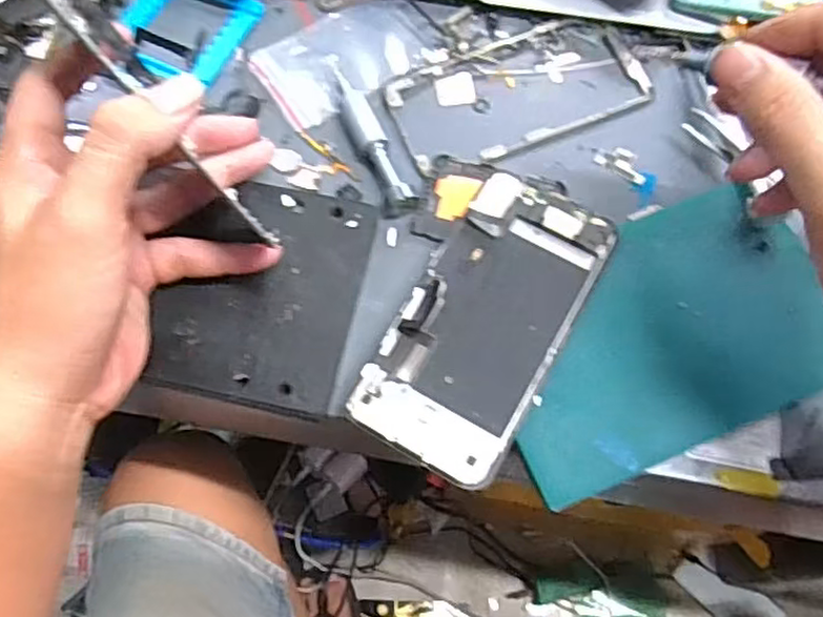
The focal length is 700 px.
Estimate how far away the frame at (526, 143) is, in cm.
38.8
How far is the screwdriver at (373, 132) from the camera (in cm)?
37.2
